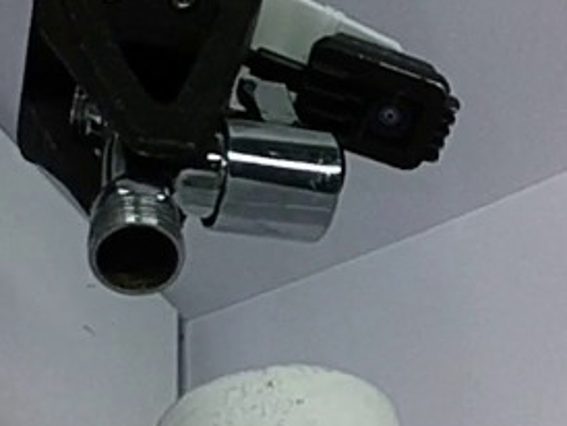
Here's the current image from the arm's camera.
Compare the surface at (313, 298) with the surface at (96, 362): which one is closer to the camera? surface at (96, 362)
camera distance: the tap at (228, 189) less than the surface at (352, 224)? Yes
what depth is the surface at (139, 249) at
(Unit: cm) 14.4
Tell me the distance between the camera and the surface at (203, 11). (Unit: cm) 19.3
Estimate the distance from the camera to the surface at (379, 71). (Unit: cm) 22.9
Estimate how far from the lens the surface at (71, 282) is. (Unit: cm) 80.5
